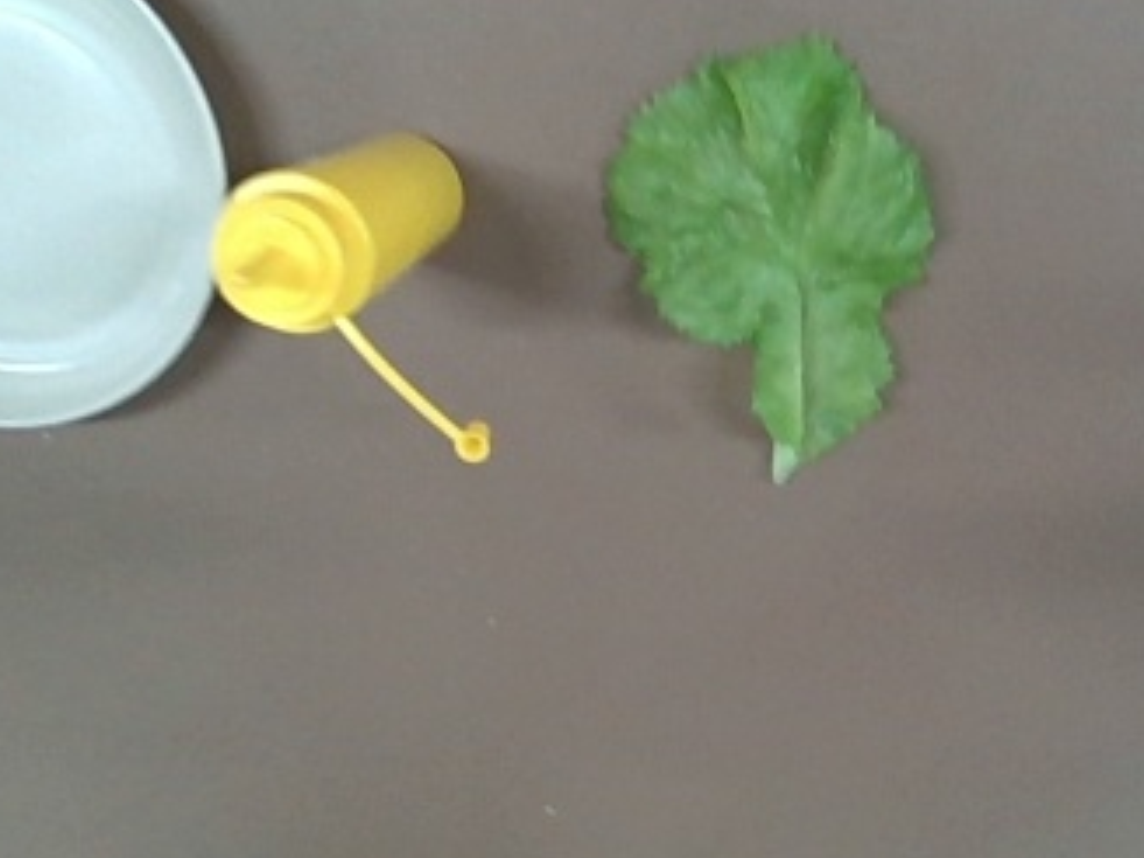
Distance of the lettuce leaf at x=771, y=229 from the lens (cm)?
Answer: About 51.2 cm.
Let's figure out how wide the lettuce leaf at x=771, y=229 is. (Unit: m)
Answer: Looks like 0.113 m.
